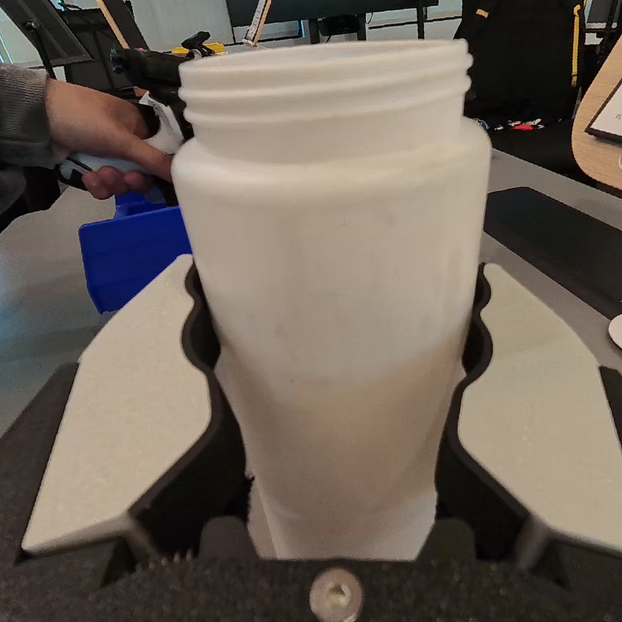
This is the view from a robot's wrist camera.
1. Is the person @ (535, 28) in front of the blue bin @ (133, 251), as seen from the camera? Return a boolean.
False
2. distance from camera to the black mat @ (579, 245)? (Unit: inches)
15.7 inches
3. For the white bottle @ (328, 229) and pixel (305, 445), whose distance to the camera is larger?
Pixel (305, 445)
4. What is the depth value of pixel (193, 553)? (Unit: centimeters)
7.5 centimeters
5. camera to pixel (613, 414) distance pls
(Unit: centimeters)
7.4 centimeters
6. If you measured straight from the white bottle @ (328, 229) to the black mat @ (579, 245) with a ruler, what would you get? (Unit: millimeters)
417 millimeters
